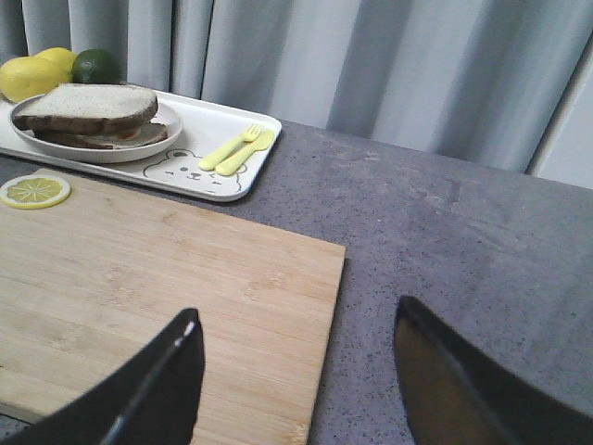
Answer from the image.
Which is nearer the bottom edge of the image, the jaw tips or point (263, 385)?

point (263, 385)

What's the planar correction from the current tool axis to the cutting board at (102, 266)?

0.157 m left, 0.099 m down

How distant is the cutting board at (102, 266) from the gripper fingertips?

0.295 m

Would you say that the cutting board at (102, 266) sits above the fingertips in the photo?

yes

